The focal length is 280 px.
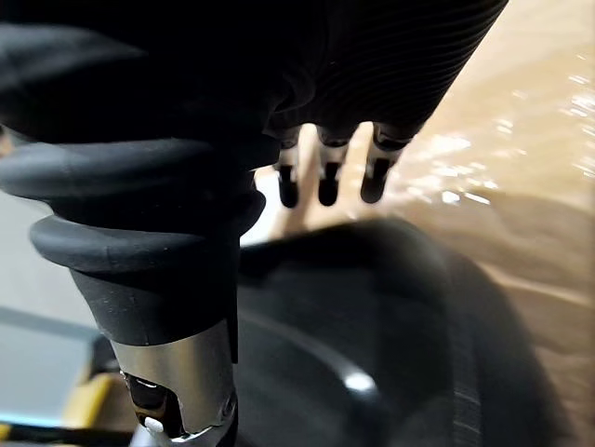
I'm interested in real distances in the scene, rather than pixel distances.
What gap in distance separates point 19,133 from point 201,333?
55 millimetres

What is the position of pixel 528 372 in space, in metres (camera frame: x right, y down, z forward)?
(0.089, 0.052, 0.105)

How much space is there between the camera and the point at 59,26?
3.4cm

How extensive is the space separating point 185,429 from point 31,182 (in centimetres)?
7.9

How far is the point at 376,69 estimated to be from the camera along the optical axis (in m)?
0.063

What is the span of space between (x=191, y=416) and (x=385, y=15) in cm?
11.0

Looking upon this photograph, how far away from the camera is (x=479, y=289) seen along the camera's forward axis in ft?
0.429

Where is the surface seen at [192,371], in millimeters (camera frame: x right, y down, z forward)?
(-27, 38, 77)

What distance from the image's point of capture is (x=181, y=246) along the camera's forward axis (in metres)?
0.057

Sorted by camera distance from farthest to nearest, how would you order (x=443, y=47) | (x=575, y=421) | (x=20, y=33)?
(x=575, y=421) > (x=443, y=47) > (x=20, y=33)

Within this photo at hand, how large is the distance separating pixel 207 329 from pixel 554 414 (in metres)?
0.128

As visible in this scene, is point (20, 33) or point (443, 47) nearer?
point (20, 33)

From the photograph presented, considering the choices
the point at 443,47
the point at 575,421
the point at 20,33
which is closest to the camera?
the point at 20,33

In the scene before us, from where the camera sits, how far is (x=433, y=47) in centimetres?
5.8

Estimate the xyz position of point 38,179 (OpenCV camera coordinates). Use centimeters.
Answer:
(-4.2, -0.9, 4.6)

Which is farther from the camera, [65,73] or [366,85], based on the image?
[366,85]

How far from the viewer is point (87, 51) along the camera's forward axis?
36mm

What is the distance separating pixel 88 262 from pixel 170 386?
43 mm

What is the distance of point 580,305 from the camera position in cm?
10.8

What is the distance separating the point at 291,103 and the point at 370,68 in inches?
0.77

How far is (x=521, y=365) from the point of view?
107 mm

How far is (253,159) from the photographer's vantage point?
0.060 meters
